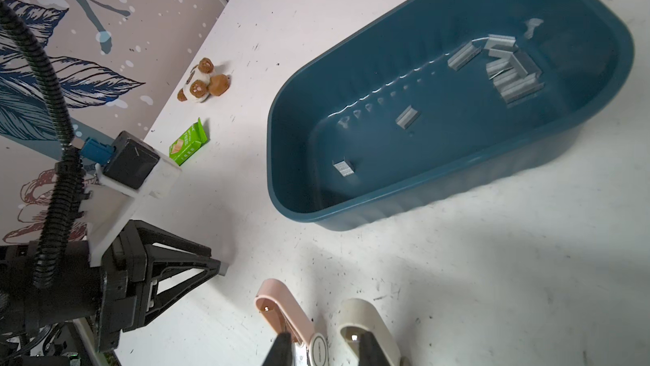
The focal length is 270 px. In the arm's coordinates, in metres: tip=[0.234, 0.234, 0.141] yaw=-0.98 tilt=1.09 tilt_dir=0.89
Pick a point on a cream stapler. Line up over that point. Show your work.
Cream stapler: at (366, 319)
Spot straight below the gripper: (414, 353)
Error right in the picture ≈ -0.006 m
Error up in the picture ≈ 0.014 m
Picture right, in the arm's axes = (cos(yaw), sin(yaw)) = (cos(-0.98), sin(-0.98)) = (0.557, -0.830)
Picture up, in the arm's axes = (-sin(yaw), cos(yaw)) = (0.830, 0.557)
Move = error right · picture right + error up · picture up = -0.006 · (0.557, -0.830) + 0.014 · (0.830, 0.557) = (0.008, 0.013) m
Target = tip + move = (0.234, 0.234) + (0.008, 0.013) = (0.242, 0.247) m
Distance to move = √(0.008² + 0.013²) = 0.015 m
Lined up before moving (within 0.02 m)? 0.015 < 0.02, so yes
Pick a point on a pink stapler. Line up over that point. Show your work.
Pink stapler: at (279, 307)
Spot straight below the gripper: (414, 353)
Error right in the picture ≈ -0.071 m
Error up in the picture ≈ 0.026 m
Picture right, in the arm's axes = (cos(yaw), sin(yaw)) = (cos(-0.98), sin(-0.98)) = (0.557, -0.830)
Picture up, in the arm's axes = (-sin(yaw), cos(yaw)) = (0.830, 0.557)
Move = error right · picture right + error up · picture up = -0.071 · (0.557, -0.830) + 0.026 · (0.830, 0.557) = (-0.018, 0.073) m
Target = tip + move = (0.234, 0.234) + (-0.018, 0.073) = (0.216, 0.307) m
Distance to move = √((-0.018)² + 0.073²) = 0.075 m
Lined up before moving (within 0.02 m)? 0.075 ≥ 0.02, so no
